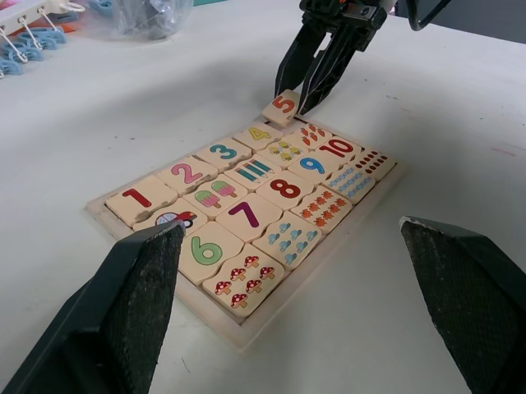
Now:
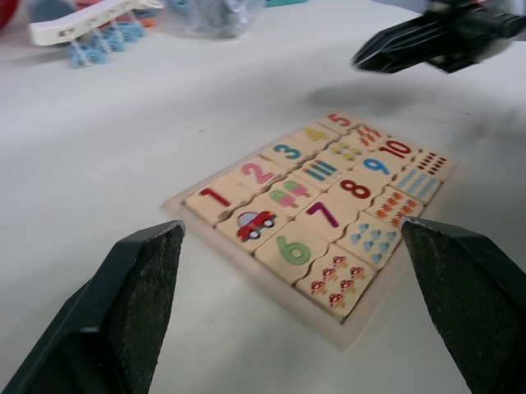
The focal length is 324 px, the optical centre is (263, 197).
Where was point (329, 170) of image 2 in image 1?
[262, 169]
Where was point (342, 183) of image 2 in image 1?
[273, 183]
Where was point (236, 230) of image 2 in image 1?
hidden
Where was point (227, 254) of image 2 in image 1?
hidden
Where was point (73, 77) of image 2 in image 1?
out of view
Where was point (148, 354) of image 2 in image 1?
on the gripper
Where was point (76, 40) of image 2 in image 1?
out of view
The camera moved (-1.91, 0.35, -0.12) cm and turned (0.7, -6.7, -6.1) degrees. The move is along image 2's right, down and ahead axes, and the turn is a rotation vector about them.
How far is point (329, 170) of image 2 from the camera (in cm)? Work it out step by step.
In image 1: (262, 169)
Lens distortion: small
With the camera's turn undone = (262, 169) rotated by (-0.7, 6.7, 6.1) degrees = (303, 175)
Shift in x = 303 - 329 = -26 px
Pixels from centre = 303 - 263 = 40 px
Depth = (focal length · move right - pixels from centre · move ahead) / shift = (324 · (-1.91) - 40 · (-0.12)) / (-26) = (-618.84 - (-4.8)) / (-26) = -614.04 / (-26) = 23.6 cm
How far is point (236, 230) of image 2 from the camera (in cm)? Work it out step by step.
In image 1: hidden, so can't triangulate
Depth by eye ≈ 18.3 cm
